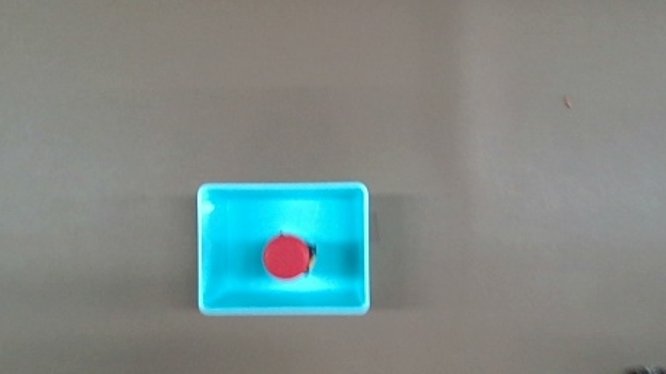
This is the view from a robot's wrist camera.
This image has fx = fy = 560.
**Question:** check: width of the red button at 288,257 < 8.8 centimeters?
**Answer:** yes

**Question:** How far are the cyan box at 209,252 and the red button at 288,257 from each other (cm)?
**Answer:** 7.9 centimeters

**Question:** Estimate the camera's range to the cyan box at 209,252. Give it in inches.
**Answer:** 19.5 inches

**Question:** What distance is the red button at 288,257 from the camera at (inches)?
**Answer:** 18.3 inches

